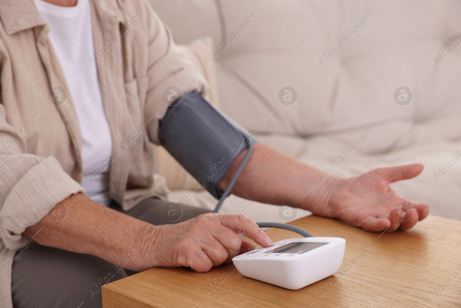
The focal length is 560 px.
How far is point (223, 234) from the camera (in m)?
0.68
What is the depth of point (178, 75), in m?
1.01
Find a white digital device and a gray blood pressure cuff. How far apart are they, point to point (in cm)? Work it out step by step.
White digital device: at (294, 261), depth ≈ 60.3 cm
Gray blood pressure cuff: at (202, 139), depth ≈ 93.0 cm
Difference across the image ≈ 18.1 cm
Depth difference = 93.0 − 60.3 = 32.7 cm
Straight-line distance = √(difference across the image² + depth difference²) = √(18.1² + 32.7²) = 37.4 cm
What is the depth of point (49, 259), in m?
0.78
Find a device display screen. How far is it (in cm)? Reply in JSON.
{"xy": [298, 247], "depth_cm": 65.4}
